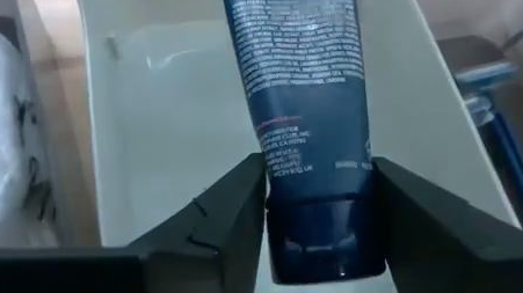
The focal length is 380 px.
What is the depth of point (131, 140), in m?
0.191
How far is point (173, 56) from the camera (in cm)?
21.8
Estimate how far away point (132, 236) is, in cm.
17.2
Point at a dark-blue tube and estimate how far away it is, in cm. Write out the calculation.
Location: (292, 67)
Opposite edges: (253, 124), (366, 112)
Apparent size = √((366 - 253)² + (124 - 112)²) = 114 px
Real size ≈ 2.8 cm
Distance = focal length × real size / apparent size = 380 × 2.8 / 114 = 9.3 cm
